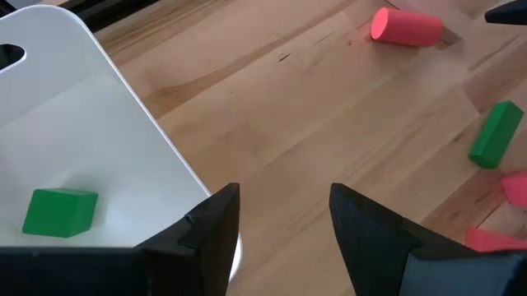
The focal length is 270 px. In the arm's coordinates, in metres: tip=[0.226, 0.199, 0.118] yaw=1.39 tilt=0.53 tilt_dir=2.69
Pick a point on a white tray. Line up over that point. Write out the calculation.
White tray: pixel (98, 123)
Going straight down, the gripper lands at: (253, 195)
Error right in the picture ≈ -0.134 m
Error up in the picture ≈ 0.061 m
Picture right, in the arm's axes = (cos(yaw), sin(yaw)) = (cos(1.39), sin(1.39)) = (0.180, 0.984)
Picture up, in the arm's axes = (-sin(yaw), cos(yaw)) = (-0.984, 0.180)
Move = error right · picture right + error up · picture up = -0.134 · (0.180, 0.984) + 0.061 · (-0.984, 0.180) = (-0.084, -0.121) m
New position = tip + move = (0.226, 0.199) + (-0.084, -0.121) = (0.142, 0.078) m
Distance to move = √((-0.084)² + (-0.121)²) = 0.147 m
Already lined up (within 0.02 m)? 0.147 ≥ 0.02, so no
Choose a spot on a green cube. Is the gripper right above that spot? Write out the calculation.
Green cube: pixel (60, 211)
Going straight down, the gripper lands at: (253, 195)
Error right in the picture ≈ -0.141 m
Error up in the picture ≈ -0.011 m
Picture right, in the arm's axes = (cos(yaw), sin(yaw)) = (cos(1.39), sin(1.39)) = (0.180, 0.984)
Picture up, in the arm's axes = (-sin(yaw), cos(yaw)) = (-0.984, 0.180)
Move = error right · picture right + error up · picture up = -0.141 · (0.180, 0.984) + (-0.011) · (-0.984, 0.180) = (-0.015, -0.141) m
New position = tip + move = (0.226, 0.199) + (-0.015, -0.141) = (0.211, 0.058) m
Distance to move = √((-0.015)² + (-0.141)²) = 0.142 m
Lined up (within 0.02 m)? 0.142 ≥ 0.02, so no
